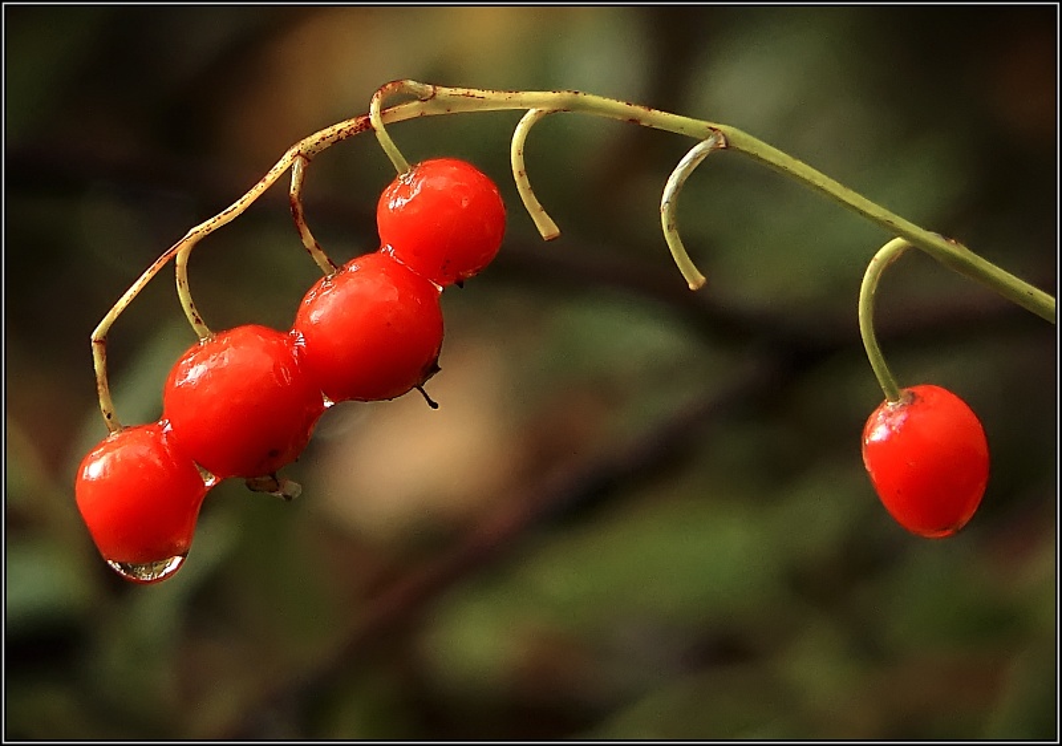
The cluster of red berries located at <291, 369> sits ten centimetres from the camera.
Relative to the camera, the yellow-green plant stem located at <583, 106> sits at a depth of nine centimetres.
From the lens, the ripe red fruit located at <242, 402> is about nine centimetres away.
The water droplet on berry located at <148, 570> lies at roughly ten centimetres from the camera.
The spot at pixel <203, 401> lies at roughly nine centimetres from the camera.
The image puts the spot at pixel <317, 356> at a depth of ten centimetres.
